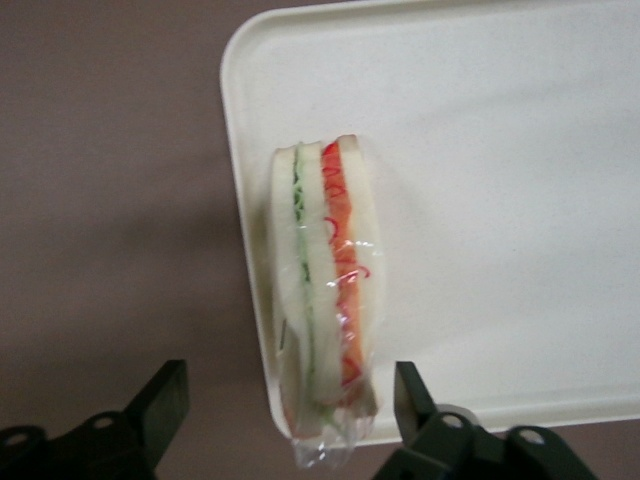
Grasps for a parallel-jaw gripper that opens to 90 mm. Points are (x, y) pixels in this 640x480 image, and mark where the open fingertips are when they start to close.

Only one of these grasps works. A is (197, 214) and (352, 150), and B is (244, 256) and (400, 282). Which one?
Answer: B

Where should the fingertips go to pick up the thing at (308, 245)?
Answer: [[249, 286], [397, 285]]

